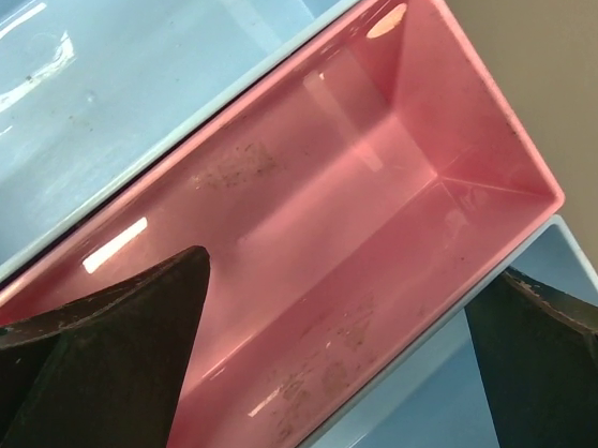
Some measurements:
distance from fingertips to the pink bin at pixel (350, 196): 2.9 cm.
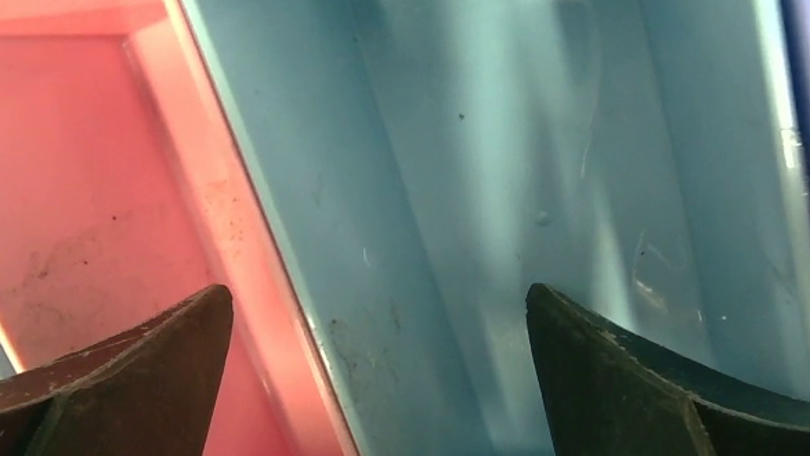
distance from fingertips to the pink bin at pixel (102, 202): 7.9 cm.
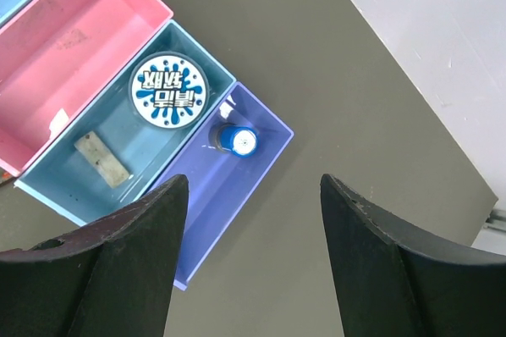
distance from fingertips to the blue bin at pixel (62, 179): 22.8 cm.
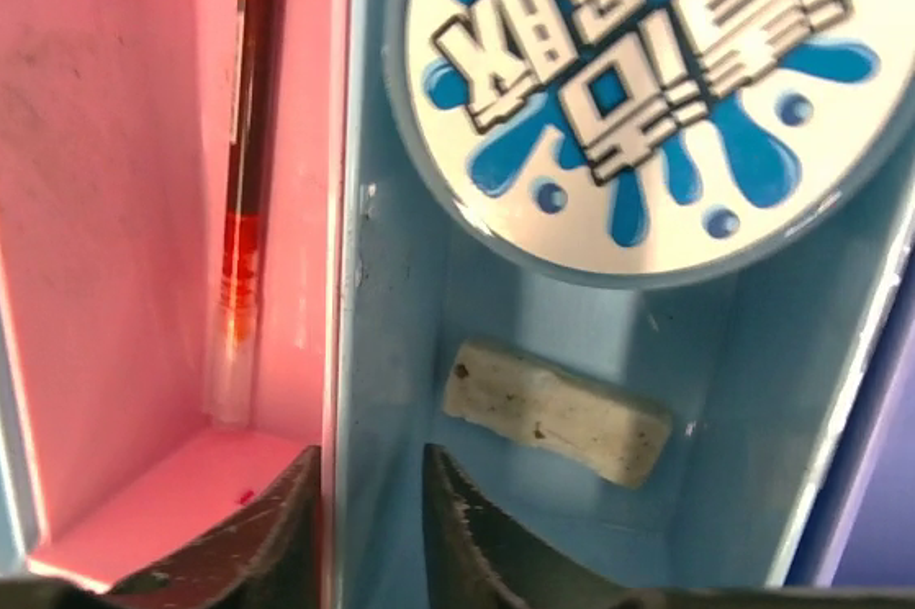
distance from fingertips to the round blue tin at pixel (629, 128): 9.0 cm.
